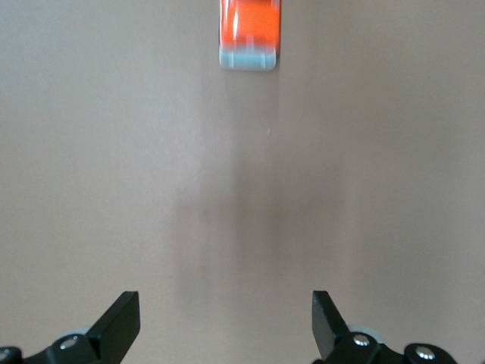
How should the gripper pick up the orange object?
Centre the open fingers on either side of it and close them gently.
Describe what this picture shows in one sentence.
An orange object with a pale blue end, partly cut off at the top, rests on a plain greyish-beige surface, with two black gripper fingers at the bottom corners.
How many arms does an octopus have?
An octopus has eight arms.
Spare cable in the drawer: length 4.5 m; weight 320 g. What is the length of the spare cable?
The spare cable is 4.5 m long.
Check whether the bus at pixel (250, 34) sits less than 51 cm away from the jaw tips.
Yes
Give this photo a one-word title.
Reaching
